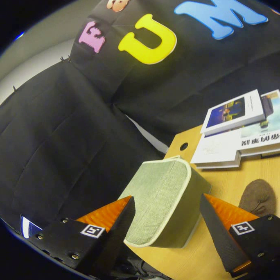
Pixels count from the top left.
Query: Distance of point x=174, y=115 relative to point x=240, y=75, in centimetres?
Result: It comes to 47.9 centimetres.
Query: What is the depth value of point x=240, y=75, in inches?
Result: I'd estimate 14.9 inches.
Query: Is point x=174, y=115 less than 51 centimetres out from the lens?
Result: no
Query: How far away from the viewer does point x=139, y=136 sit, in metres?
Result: That's 1.115 metres.
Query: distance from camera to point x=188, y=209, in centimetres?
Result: 26.5 centimetres, roughly.
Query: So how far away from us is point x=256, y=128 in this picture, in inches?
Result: The camera is 10.1 inches from point x=256, y=128.
